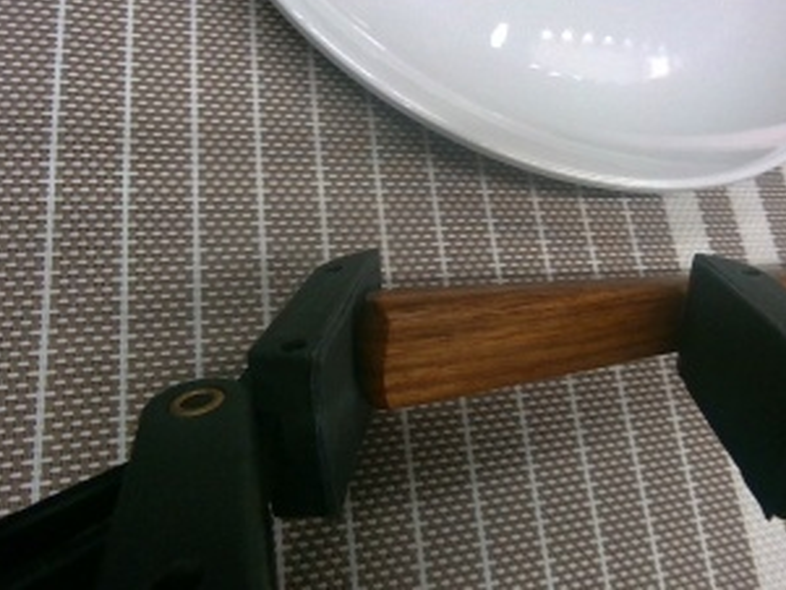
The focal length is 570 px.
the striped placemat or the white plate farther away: the white plate
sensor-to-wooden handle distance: 8.5 cm
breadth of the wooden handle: 1.6 cm
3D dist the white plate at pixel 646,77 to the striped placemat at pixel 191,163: 12.2 cm
